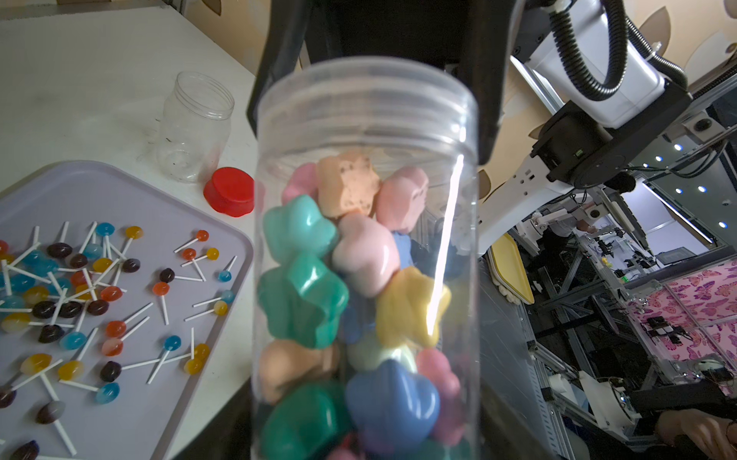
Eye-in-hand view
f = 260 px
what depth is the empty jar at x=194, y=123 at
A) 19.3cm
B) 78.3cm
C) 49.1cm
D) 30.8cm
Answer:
D)
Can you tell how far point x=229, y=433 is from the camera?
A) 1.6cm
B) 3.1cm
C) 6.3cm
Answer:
C)
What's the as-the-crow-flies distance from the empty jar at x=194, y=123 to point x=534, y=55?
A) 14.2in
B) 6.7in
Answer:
A)
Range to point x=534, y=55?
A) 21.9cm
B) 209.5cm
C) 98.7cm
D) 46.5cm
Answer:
A)
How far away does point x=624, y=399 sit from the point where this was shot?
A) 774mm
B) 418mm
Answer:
A)
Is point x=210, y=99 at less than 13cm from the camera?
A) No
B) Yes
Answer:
A)
